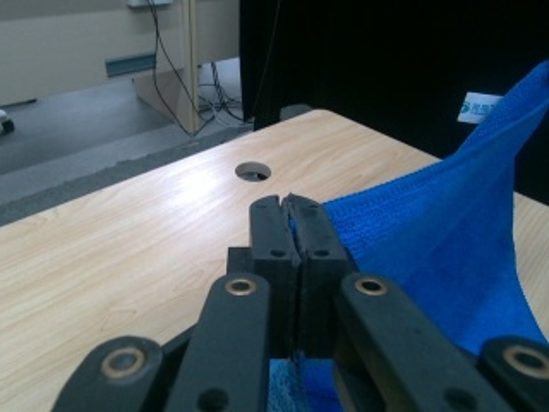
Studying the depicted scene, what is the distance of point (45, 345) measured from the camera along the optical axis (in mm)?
283

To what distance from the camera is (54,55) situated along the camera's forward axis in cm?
121.7

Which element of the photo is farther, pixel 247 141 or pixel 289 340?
pixel 247 141

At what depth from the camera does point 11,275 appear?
33.1cm

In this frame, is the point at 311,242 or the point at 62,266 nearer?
the point at 311,242

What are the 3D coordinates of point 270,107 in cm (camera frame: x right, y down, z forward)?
(-2.2, -42.8, 161.9)

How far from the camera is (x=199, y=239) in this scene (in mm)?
396

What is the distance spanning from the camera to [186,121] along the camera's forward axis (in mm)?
1746

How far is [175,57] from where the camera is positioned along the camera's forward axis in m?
1.535

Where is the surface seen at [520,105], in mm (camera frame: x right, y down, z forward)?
(153, -63, 243)

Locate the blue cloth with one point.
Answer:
[433, 249]

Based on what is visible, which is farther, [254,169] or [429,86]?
[429,86]

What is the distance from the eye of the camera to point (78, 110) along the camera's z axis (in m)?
1.849

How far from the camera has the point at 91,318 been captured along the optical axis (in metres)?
0.307

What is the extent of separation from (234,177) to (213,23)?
4.372 feet

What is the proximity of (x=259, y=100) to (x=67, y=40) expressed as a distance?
75.7 cm

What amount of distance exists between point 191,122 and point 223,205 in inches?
54.67

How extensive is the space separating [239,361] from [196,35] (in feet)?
5.524
